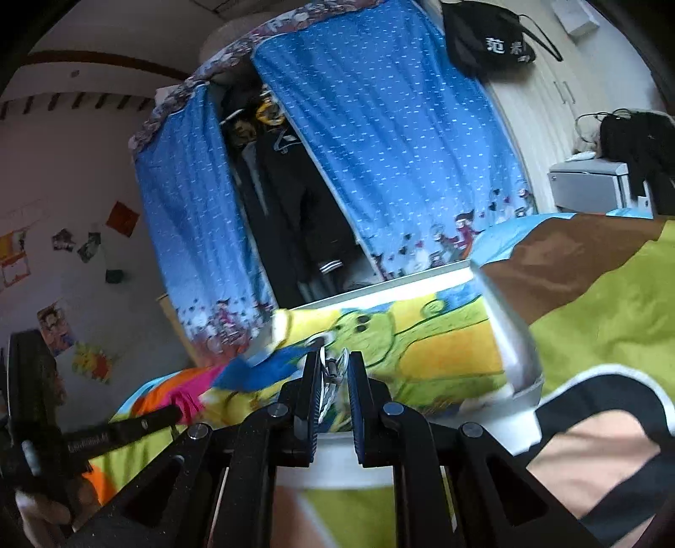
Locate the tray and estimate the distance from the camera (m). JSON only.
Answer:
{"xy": [517, 350], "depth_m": 0.203}

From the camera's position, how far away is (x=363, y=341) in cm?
34.3

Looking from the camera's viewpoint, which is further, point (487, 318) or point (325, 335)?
point (325, 335)

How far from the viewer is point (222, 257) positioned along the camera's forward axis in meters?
1.030

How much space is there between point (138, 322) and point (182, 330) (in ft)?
2.470

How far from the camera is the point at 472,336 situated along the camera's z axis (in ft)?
0.857

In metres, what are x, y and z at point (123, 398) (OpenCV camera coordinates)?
(-1.714, 0.858, 1.470)

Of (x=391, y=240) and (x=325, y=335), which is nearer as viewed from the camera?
(x=325, y=335)

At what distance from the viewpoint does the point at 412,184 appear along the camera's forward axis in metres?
0.788

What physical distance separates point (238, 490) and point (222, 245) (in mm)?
1086

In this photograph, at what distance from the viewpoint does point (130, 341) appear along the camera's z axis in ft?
5.581

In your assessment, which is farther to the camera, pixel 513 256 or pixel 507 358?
pixel 513 256

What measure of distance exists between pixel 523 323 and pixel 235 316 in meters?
1.134

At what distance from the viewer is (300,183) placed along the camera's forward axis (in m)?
0.897

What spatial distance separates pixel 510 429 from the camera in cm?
15.0

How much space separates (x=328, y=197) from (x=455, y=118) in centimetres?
56.0

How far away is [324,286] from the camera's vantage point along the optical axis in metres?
1.102

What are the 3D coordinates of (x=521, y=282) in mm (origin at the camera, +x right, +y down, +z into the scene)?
(251, -15, 279)
